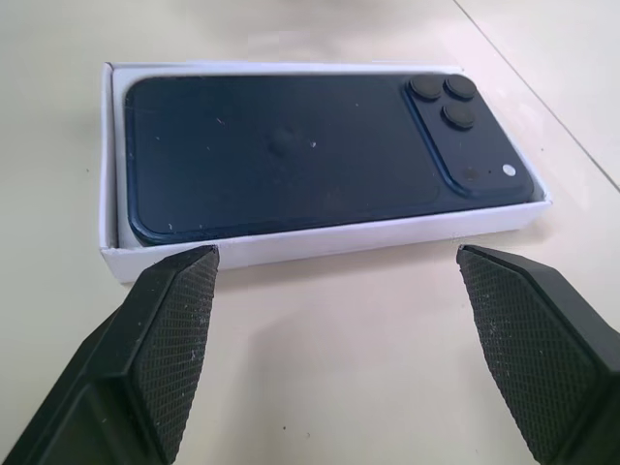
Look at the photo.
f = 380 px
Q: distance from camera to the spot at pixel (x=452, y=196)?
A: 0.169 m or so.
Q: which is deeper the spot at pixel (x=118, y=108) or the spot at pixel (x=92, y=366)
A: The spot at pixel (x=118, y=108), by depth.
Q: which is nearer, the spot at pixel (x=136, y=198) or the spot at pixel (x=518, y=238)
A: The spot at pixel (x=136, y=198), by the look of it.
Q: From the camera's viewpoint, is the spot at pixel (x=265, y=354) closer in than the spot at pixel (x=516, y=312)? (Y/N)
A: N
